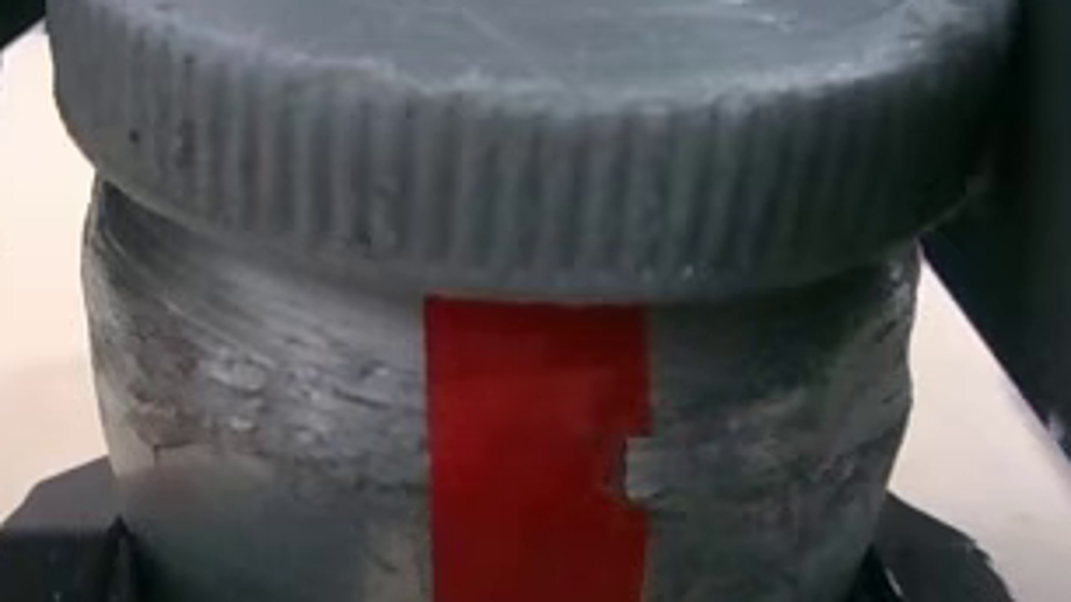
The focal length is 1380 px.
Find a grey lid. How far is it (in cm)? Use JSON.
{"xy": [463, 57], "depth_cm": 5.6}
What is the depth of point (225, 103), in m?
0.06
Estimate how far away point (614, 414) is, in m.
0.06
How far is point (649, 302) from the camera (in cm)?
5.6
